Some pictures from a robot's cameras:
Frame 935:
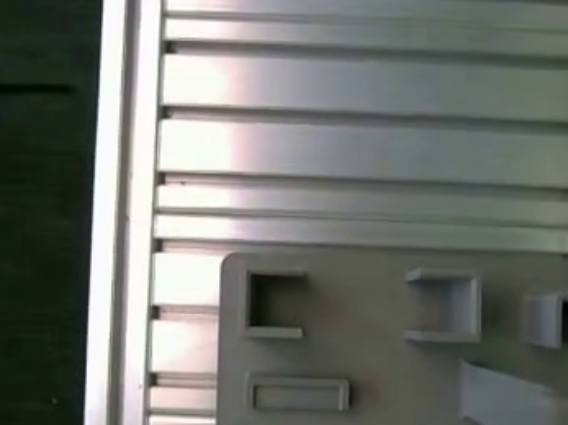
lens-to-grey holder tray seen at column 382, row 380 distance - 36.9 cm.
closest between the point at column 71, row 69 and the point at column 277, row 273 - The point at column 277, row 273.
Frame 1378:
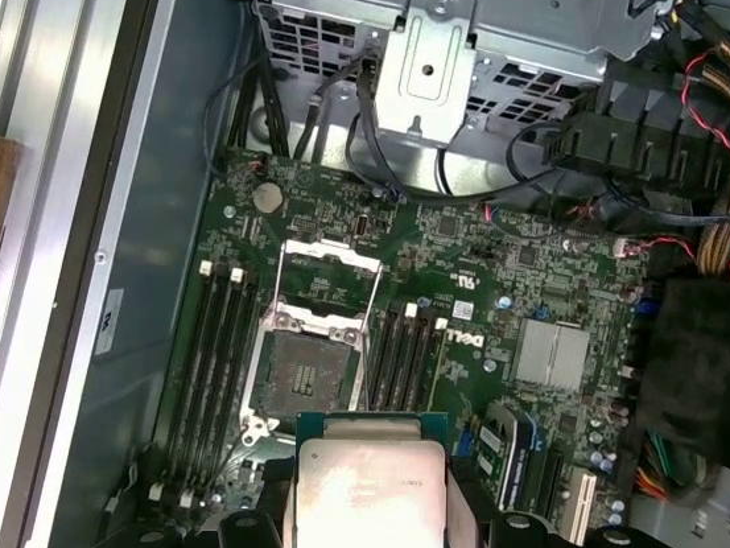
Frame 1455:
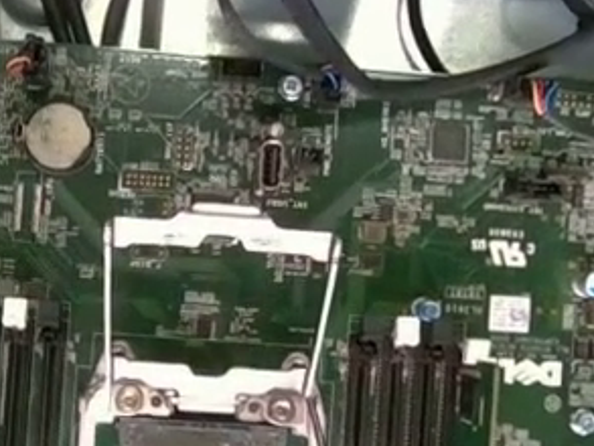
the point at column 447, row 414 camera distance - 25.0 cm.
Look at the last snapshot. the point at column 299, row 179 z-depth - 25.5 cm.
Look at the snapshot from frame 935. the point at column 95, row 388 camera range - 37.2 cm.
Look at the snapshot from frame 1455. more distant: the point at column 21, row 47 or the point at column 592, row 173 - The point at column 592, row 173.
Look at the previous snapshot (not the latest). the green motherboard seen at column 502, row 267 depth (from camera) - 36.2 cm.
